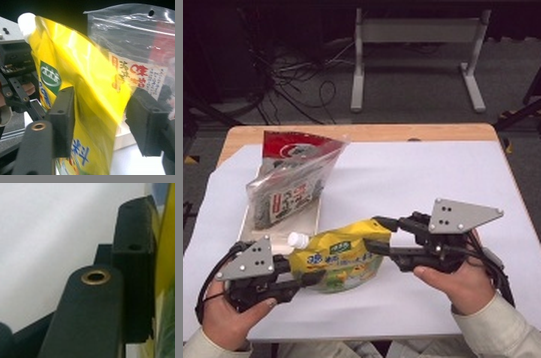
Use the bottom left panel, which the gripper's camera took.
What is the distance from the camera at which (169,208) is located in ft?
0.248

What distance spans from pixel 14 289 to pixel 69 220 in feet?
0.292

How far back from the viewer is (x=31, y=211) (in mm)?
340

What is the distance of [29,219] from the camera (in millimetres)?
332

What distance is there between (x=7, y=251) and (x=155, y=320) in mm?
235

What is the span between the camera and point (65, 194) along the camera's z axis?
1.162 feet

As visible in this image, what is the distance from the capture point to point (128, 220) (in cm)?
9.8

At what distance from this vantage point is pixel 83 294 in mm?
74

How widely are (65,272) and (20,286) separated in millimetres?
36

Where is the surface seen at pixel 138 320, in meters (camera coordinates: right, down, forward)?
(0.014, 0.013, 0.087)

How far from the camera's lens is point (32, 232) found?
319 mm

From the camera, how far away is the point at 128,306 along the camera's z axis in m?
0.086

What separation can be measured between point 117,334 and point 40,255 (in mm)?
243

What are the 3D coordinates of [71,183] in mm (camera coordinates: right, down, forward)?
(-16, -94, 366)

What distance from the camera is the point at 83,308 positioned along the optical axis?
6.9 centimetres

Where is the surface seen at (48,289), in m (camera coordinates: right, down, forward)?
(-0.029, 0.014, 0.276)
